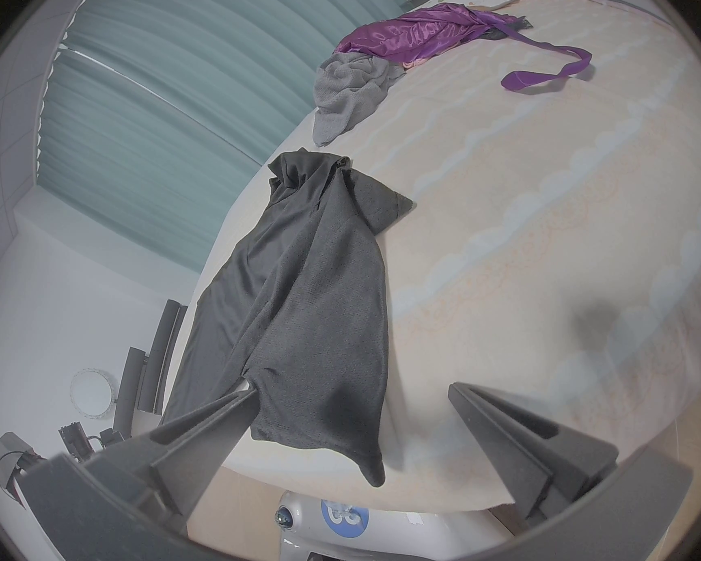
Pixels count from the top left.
[request] If you measured straight from the point at x=355, y=101 to the point at x=382, y=342 with a ruler, what would you get? Tell me briefly.
[reply] Around 368 mm.
[request] Compare the depth of the point at x=382, y=342 and the point at x=533, y=297; which is closer to the camera? Tell me briefly.
[reply] The nearer one is the point at x=533, y=297.
[request] In this picture, how far from the camera is the point at x=401, y=324? Tell me briefly.
[reply] Estimated at 114 mm.
[request] Say the depth of the point at x=422, y=323. Tell me briefly.
[reply] Approximately 107 mm.
[request] Need the closer of the point at x=325, y=373 and the point at x=242, y=288 to the camera. Tell me briefly.
[reply] The point at x=325, y=373, I think.
[request] Could you estimate how far the point at x=355, y=101 is from the camera? Tell me briefly.
[reply] 283 mm or so.
[request] Length of the straight line joining the point at x=422, y=323 and the point at x=242, y=288? Tell me briefly.
[reply] 285 mm or so.
